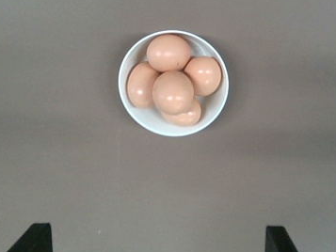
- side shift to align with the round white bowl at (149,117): Left by 2.7 centimetres.
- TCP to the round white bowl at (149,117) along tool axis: 25.2 centimetres.
